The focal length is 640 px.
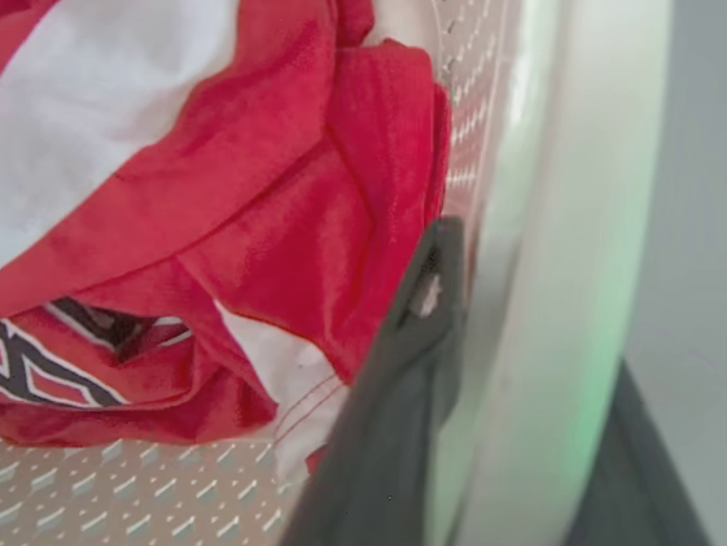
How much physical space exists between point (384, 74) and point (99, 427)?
13.6 cm

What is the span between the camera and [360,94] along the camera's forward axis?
0.594 ft

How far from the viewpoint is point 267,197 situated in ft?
0.555

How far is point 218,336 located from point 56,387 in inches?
1.89

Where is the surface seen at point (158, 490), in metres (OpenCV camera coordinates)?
(-0.060, 0.065, 0.213)

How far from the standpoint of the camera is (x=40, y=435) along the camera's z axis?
215 mm

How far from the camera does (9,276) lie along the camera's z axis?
0.562ft

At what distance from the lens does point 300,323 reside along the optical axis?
0.577ft

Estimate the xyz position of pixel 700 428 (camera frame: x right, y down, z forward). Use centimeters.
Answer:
(14.0, 6.6, 25.6)

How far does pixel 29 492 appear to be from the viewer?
0.210 meters

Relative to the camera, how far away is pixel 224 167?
164 mm

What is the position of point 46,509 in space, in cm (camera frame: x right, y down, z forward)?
(-8.9, 6.6, 20.7)

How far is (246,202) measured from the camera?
0.550 feet

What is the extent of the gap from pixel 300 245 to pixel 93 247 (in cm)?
4.9

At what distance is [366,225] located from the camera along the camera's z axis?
179mm
